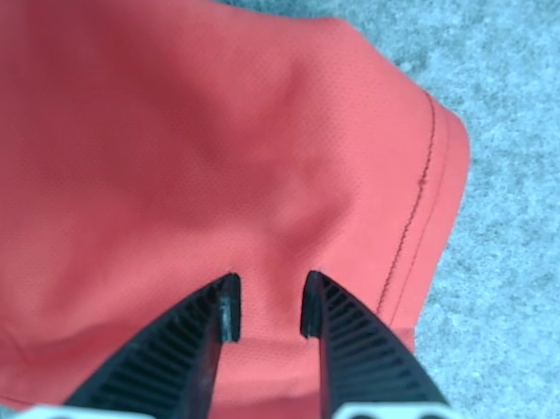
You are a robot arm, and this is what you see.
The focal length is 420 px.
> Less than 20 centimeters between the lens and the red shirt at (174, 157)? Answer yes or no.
Yes.
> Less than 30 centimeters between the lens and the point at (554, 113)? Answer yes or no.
Yes.
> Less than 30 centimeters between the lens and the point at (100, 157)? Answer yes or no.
Yes.
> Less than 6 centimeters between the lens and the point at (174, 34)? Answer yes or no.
No.
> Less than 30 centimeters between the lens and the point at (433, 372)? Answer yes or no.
Yes.
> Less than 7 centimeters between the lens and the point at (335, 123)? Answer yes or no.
No.
